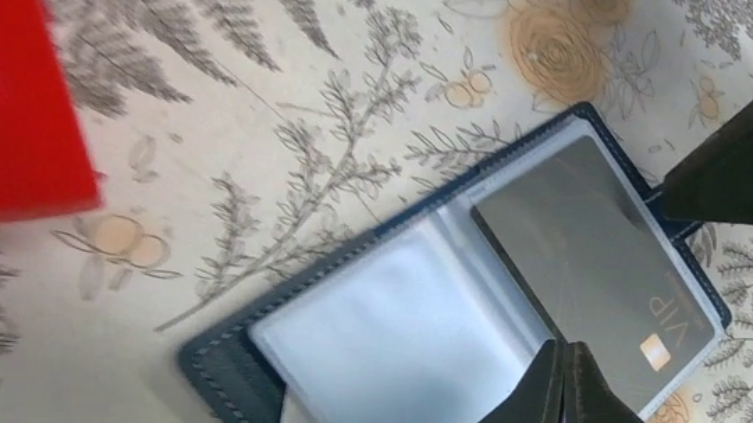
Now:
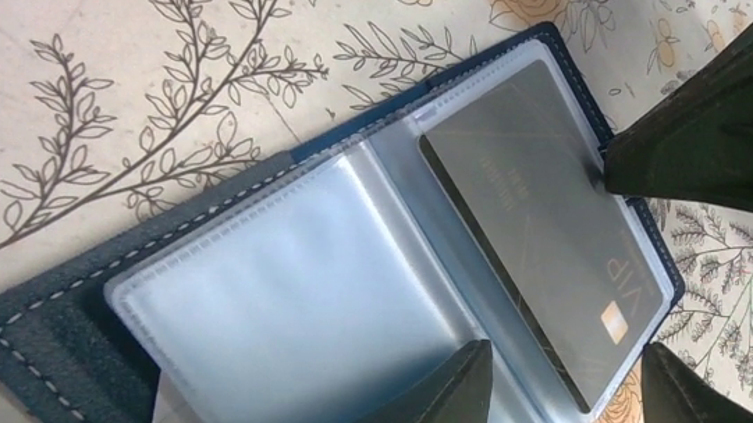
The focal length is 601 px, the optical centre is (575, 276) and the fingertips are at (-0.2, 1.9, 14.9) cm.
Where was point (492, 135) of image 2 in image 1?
[534, 201]
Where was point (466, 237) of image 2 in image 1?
[512, 284]
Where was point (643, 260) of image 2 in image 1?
[691, 297]
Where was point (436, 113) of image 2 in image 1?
[485, 189]
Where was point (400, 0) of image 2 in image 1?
[456, 106]
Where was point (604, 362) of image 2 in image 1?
[643, 386]
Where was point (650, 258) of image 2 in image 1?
[697, 293]
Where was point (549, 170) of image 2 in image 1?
[588, 224]
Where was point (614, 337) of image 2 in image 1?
[654, 365]
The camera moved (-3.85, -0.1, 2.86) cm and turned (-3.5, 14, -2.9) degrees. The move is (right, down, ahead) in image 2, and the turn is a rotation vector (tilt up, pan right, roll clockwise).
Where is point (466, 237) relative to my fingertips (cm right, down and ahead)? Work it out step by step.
In image 1: (512, 284)
Lens distortion: small
Corrected for the turn = (512, 284) rotated by (3.5, -14, 2.9) degrees = (357, 239)
Shift in x = 357 - 466 = -109 px
Pixels from centre = 357 - 575 = -218 px
Depth = (focal length · move right - pixels from centre · move ahead) / shift = (601 · (-3.85) - (-218) · 2.86) / (-109) = (-2313.85 - (-623.48)) / (-109) = -1690.37 / (-109) = 15.5 cm
Right of the camera = (x - centre x) · depth / focal length = (466 - 575) · 15.5 / 601 = -2.8 cm
Down from the camera = (y - centre y) · depth / focal length = (237 - 276) · 15.5 / 601 = -1.0 cm
From the fingertips = (right, down, depth) - fingertips = (-2.8, -1.0, 15.5) - (-0.2, 1.9, 14.9) = (-2.6, -2.9, 0.6) cm
Between the fingers? no
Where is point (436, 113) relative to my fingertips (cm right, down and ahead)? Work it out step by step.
In image 1: (485, 189)
Lens distortion: small
Corrected for the turn = (485, 189) rotated by (3.5, -14, 2.9) degrees = (330, 135)
Shift in x = 330 - 436 = -106 px
Pixels from centre = 330 - 575 = -245 px
Depth = (focal length · move right - pixels from centre · move ahead) / shift = (601 · (-3.85) - (-245) · 2.86) / (-106) = (-2313.85 - (-700.7)) / (-106) = -1613.15 / (-106) = 15.2 cm
Right of the camera = (x - centre x) · depth / focal length = (436 - 575) · 15.2 / 601 = -3.5 cm
Down from the camera = (y - centre y) · depth / focal length = (113 - 276) · 15.2 / 601 = -4.1 cm
From the fingertips = (right, down, depth) - fingertips = (-3.5, -4.1, 15.2) - (-0.2, 1.9, 14.9) = (-3.3, -6.0, 0.3) cm
Between the fingers? no
